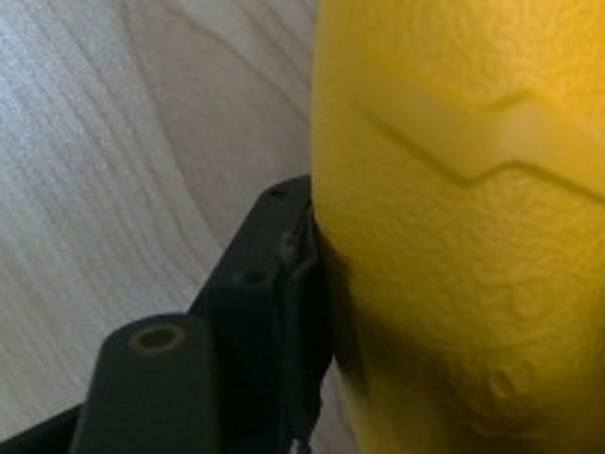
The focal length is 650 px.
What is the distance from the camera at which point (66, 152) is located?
0.113 metres

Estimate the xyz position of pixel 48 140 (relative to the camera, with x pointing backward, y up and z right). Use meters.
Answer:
(-0.113, 0.014, -0.041)

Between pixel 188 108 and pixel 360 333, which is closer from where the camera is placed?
pixel 360 333

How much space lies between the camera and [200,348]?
0.068 metres

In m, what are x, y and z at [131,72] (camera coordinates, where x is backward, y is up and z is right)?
(-0.109, 0.025, -0.027)

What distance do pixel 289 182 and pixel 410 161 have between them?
1.84 inches

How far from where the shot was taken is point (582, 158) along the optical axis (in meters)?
0.060

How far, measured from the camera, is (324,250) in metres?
0.077

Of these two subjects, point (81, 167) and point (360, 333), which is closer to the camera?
point (360, 333)

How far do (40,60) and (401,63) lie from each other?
0.072m

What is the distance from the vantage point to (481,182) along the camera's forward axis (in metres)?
0.060

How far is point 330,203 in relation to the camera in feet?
0.236

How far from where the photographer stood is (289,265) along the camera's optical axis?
7.4 centimetres

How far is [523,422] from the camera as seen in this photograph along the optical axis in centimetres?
6.7

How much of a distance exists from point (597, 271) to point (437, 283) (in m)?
0.017

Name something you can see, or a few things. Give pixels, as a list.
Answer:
- yellow ring (481, 111)

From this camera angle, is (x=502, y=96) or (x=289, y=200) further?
(x=289, y=200)
